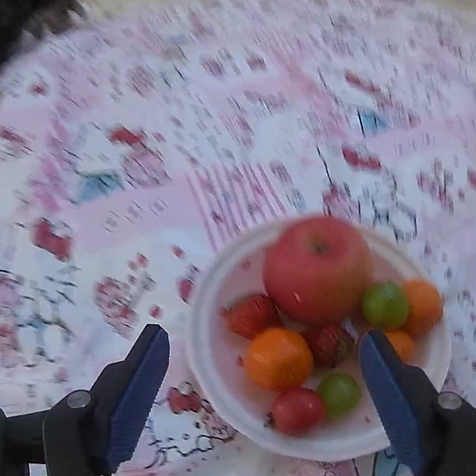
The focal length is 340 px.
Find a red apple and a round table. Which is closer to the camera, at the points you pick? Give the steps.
Red apple: at (315, 267), depth ≈ 21.5 cm
Round table: at (95, 167), depth ≈ 31.8 cm
Compare the depths: 21.5 < 31.8
Closer to the camera: red apple
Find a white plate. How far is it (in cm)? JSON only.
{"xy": [205, 343], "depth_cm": 22.6}
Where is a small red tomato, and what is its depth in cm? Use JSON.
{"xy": [296, 410], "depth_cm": 19.0}
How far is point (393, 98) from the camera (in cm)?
41.8
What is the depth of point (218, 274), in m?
0.259
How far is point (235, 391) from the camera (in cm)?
21.2
